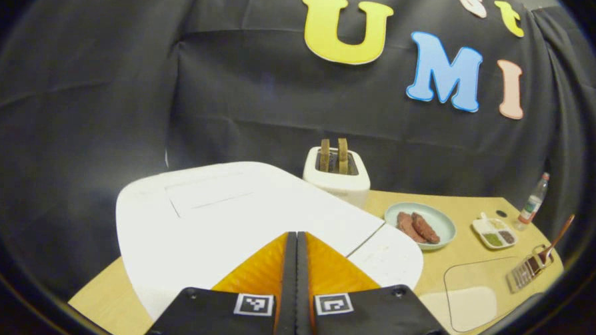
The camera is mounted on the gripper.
Compare the depth of the surface at x=454, y=192 and the plate at x=439, y=220. Which is farther?
Answer:
surface at x=454, y=192
Estimate how far the toaster at x=336, y=172 lies from the plate at x=439, y=220 in the physical scene. (in centimeters) Roughly is fine. Just the number.
Answer:
41
Distance of the surface at x=385, y=83 from the lens, in centimeters? Roughly is fine. Just the number.
Answer:
66
Of the surface at x=379, y=67 and the toaster at x=336, y=172, which one is farther from the camera?
Answer:
surface at x=379, y=67
